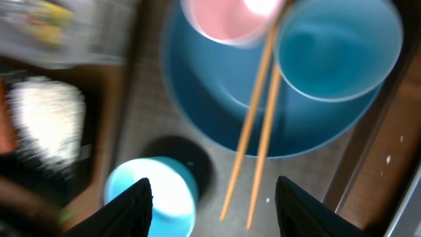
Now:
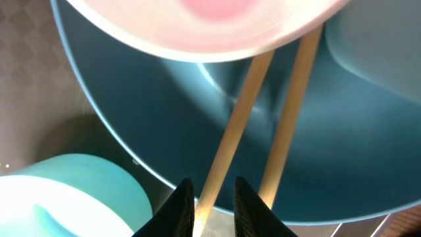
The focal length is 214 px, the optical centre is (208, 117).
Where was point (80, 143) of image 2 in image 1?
[162, 151]
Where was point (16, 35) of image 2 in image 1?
[141, 99]
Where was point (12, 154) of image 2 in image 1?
[128, 157]
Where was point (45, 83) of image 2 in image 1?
[150, 120]
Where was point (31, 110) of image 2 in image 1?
[141, 133]
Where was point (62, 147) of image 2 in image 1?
[152, 154]
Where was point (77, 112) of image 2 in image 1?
[162, 135]
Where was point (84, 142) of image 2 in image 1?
[164, 151]
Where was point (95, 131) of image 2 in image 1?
[170, 145]
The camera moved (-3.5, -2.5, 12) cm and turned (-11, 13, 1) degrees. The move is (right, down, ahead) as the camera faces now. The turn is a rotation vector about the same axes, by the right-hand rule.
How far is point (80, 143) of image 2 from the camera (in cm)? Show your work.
Match in image 1: (162, 151)
Lens distortion: small
Without the rotation = (162, 151) rotated by (11, -13, -1) degrees = (109, 112)
Disparity in y = 112 - 143 = -31 px
Pixels from centre = 112 - 117 = -5 px
Depth = (focal length * move down - pixels from centre * move ahead) / disparity = (214 * (-2.5) - (-5) * 12) / (-31) = (-535 - (-60)) / (-31) = -475 / (-31) = 15.3 cm
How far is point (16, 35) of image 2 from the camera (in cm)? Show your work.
Match in image 1: (141, 99)
Lens distortion: small
Without the rotation = (141, 99) rotated by (11, -13, -1) degrees = (78, 54)
Disparity in x = 78 - 16 = 62 px
Pixels from centre = 78 - 208 = -130 px
Depth = (focal length * move right - pixels from centre * move ahead) / disparity = (214 * (-3.5) - (-130) * 12) / 62 = (-749 - (-1560)) / 62 = 811 / 62 = 13.1 cm
